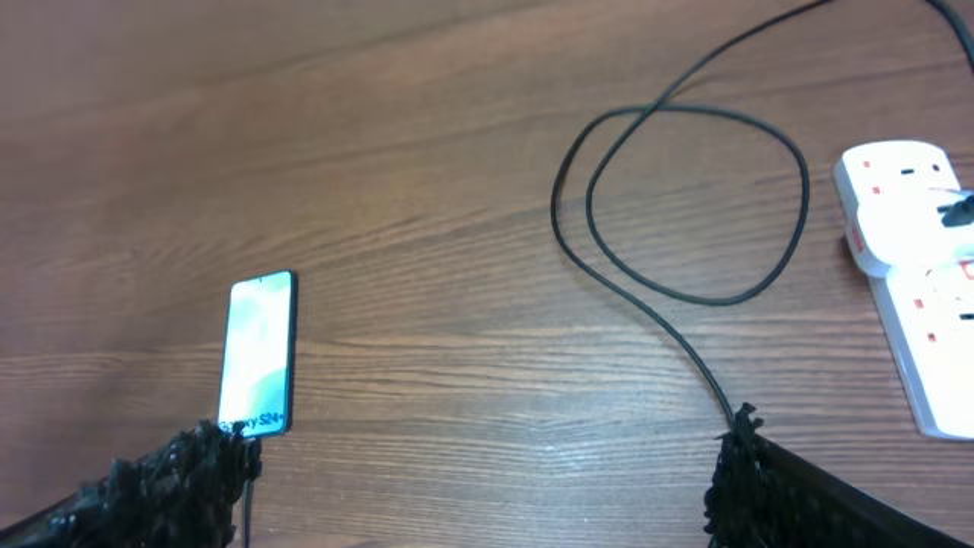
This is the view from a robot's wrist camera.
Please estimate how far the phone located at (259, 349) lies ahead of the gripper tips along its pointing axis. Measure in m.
0.322
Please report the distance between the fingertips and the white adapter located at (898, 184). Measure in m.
0.400
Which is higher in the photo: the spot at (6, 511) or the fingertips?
the fingertips
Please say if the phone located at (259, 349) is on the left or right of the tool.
left
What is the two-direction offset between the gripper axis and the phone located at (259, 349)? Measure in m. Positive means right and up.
[-0.215, -0.190]
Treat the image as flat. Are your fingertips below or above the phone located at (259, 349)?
below
